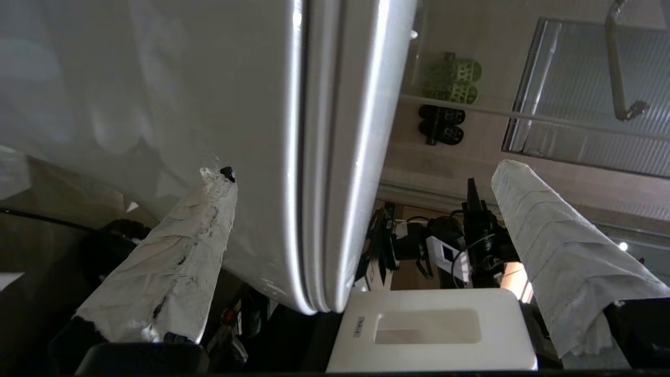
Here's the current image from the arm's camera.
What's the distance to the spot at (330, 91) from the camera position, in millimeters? 192 mm
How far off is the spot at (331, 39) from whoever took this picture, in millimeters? 179 mm
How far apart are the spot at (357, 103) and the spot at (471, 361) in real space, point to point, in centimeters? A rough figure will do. 34 cm
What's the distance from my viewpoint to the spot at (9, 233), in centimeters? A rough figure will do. 47 cm
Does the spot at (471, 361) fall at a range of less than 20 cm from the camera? no
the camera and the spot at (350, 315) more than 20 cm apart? yes
